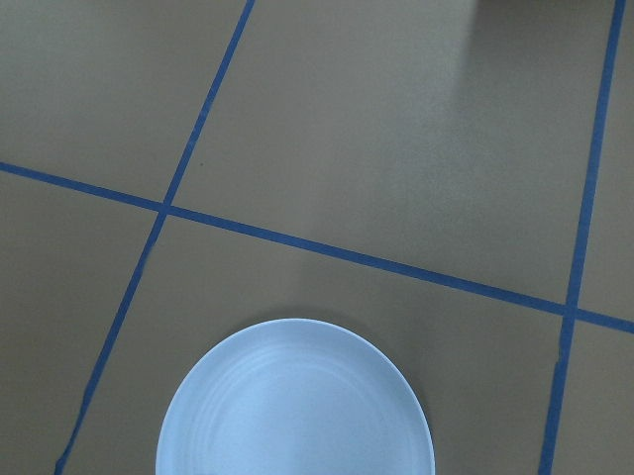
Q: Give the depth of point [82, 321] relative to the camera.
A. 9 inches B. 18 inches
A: B
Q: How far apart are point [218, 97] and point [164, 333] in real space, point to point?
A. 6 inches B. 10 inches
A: B
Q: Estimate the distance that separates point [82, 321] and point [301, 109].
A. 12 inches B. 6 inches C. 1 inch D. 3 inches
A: A
